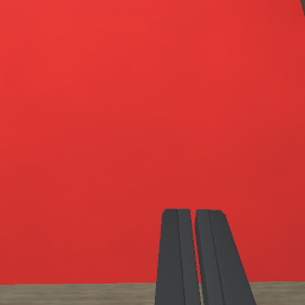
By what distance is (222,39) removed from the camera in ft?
0.554

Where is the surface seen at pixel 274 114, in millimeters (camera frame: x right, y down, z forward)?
(48, -15, 187)

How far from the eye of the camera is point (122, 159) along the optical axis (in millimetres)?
195

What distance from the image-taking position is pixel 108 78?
174 mm

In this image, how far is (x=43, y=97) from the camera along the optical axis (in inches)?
6.97

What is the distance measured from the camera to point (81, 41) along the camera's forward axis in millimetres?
166

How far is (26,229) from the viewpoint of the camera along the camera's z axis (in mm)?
213

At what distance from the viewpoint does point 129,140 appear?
0.190 m

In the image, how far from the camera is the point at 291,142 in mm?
195

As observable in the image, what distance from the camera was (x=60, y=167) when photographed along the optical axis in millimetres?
195
